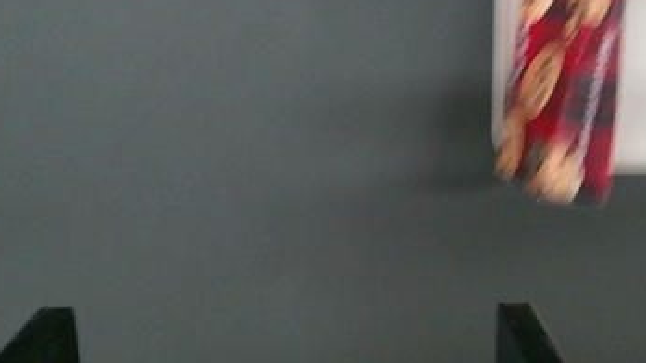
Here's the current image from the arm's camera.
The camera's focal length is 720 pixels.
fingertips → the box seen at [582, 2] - 33.4 cm
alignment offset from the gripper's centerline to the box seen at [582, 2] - right: 16.5 cm / up: 5.2 cm
